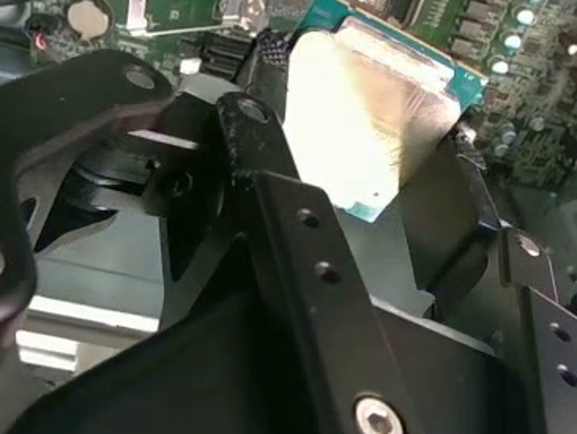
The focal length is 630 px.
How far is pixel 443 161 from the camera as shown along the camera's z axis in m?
0.144

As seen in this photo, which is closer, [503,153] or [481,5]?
[481,5]

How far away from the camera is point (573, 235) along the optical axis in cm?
29.8

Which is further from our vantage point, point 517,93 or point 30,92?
point 517,93

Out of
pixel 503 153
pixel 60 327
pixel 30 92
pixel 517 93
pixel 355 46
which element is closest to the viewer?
pixel 30 92

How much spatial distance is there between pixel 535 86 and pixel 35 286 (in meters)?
0.306

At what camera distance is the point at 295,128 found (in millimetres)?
146

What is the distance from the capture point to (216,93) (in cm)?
12.1

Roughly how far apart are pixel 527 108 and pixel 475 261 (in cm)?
23.7

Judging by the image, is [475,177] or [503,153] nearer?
[475,177]

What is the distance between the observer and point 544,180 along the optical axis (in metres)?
0.359

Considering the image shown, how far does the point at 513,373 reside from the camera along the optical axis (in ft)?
0.284

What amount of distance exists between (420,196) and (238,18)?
0.185 metres

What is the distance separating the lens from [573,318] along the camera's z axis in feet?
0.321

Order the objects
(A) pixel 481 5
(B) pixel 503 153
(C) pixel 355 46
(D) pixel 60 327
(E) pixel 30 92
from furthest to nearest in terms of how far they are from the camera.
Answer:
(B) pixel 503 153 → (A) pixel 481 5 → (D) pixel 60 327 → (C) pixel 355 46 → (E) pixel 30 92

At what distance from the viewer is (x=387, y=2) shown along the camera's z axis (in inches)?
11.39

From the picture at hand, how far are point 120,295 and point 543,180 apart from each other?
0.816 ft

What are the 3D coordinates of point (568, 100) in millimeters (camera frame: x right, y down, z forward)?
(149, -62, 322)

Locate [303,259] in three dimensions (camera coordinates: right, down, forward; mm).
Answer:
(2, 5, 79)

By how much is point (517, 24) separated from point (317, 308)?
27.0cm

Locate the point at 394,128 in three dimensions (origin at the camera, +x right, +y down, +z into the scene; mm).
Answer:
(25, -21, 145)

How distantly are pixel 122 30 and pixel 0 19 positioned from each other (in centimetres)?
7.2

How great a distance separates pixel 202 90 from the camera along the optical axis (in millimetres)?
121
